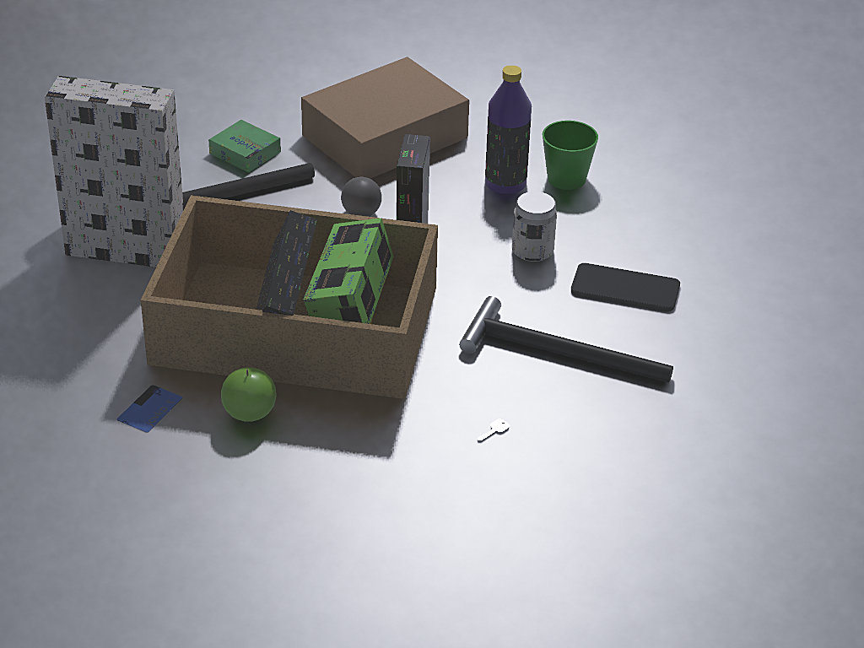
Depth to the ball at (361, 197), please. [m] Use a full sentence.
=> From the lens, the ball at (361, 197) is about 2.89 m away.
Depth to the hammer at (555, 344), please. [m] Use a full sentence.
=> From the lens, the hammer at (555, 344) is about 2.67 m away.
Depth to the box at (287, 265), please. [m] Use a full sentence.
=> From the lens, the box at (287, 265) is about 2.59 m away.
